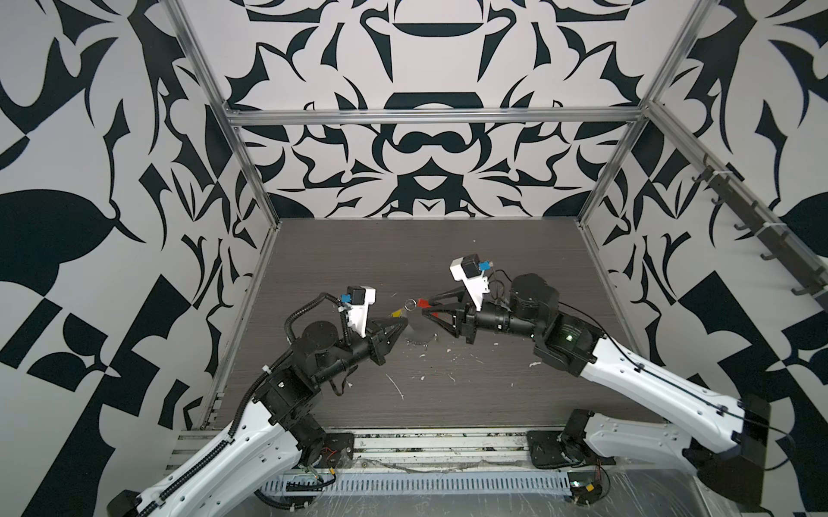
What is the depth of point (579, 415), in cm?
68.2
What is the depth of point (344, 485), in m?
0.71
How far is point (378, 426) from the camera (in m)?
0.79
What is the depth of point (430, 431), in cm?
78.3
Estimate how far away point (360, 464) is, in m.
0.73
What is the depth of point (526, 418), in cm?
80.1
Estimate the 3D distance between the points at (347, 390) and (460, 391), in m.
0.29
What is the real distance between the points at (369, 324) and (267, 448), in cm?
29.1
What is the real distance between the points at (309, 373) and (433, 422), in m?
0.41
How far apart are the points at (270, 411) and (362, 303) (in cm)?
22.2
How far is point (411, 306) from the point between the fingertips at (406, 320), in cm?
3.1
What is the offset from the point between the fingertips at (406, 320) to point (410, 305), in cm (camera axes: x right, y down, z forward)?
1.0, -3.1, 0.1
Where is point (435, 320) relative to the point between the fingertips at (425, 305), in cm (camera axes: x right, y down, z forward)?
1.7, 2.4, -2.3
